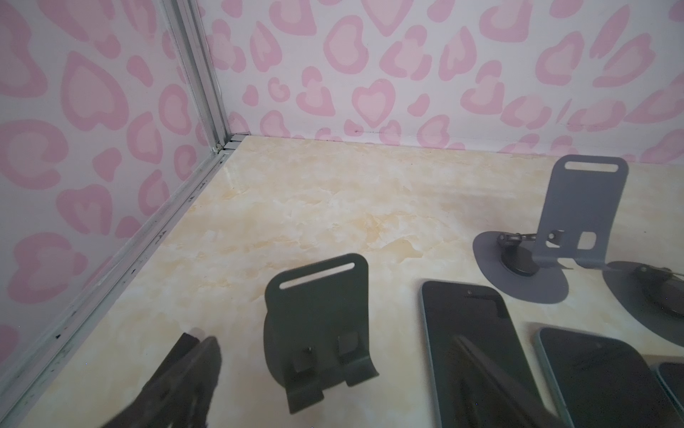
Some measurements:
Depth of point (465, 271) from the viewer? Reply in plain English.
From the lens, point (465, 271) is about 241 mm away.
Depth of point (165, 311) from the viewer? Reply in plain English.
From the lens, point (165, 311) is about 209 mm away.
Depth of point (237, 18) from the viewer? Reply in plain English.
From the lens, point (237, 18) is about 365 mm away.
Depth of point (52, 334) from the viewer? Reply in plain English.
From the lens, point (52, 334) is about 231 mm away.
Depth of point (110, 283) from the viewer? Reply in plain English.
From the lens, point (110, 283) is about 271 mm away.
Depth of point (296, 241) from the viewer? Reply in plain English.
From the lens, point (296, 241) is about 267 mm away.
